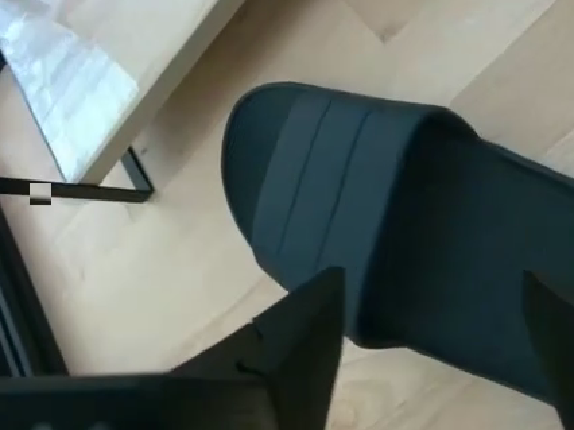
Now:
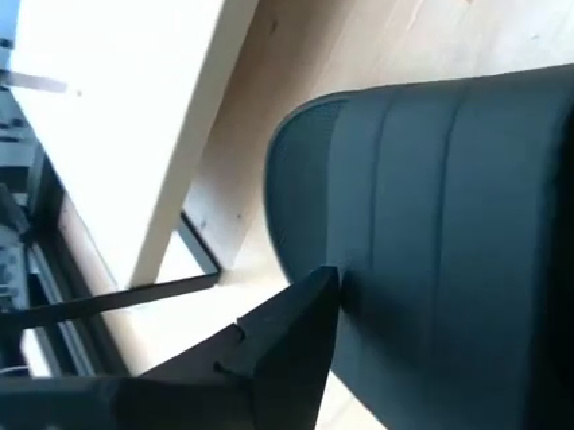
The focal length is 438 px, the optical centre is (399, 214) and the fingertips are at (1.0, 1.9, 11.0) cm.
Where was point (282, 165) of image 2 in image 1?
[241, 125]
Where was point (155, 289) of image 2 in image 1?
[97, 189]
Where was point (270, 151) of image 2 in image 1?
[234, 111]
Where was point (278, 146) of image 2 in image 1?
[242, 109]
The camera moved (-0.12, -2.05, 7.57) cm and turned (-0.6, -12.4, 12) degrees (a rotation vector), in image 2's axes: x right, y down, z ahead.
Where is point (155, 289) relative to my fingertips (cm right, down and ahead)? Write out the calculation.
Same point in image 1: (97, 189)
Lens distortion: small
With the camera's turn undone = (97, 189) rotated by (0.6, 12.4, -12) degrees = (221, 235)
Shift in x = 221 - 155 = 66 px
Pixels from centre = 221 - 399 = -178 px
Depth = (focal length * move right - pixels from centre * move ahead) / shift = (438 * (-0.12) - (-178) * 7.57) / 66 = (-52.56 - (-1347.46)) / 66 = 1294.9 / 66 = 19.6 cm
Right of the camera = (x - centre x) * depth / focal length = (155 - 399) * 19.6 / 438 = -10.9 cm
Down from the camera = (y - centre y) * depth / focal length = (289 - 214) * 19.6 / 438 = 3.4 cm
Offset = (right, down, depth) - fingertips = (-10.9, 3.4, 19.6) - (1.0, 1.9, 11.0) = (-11.9, 1.5, 8.6) cm
Would the fingertips close on that exact spot? no
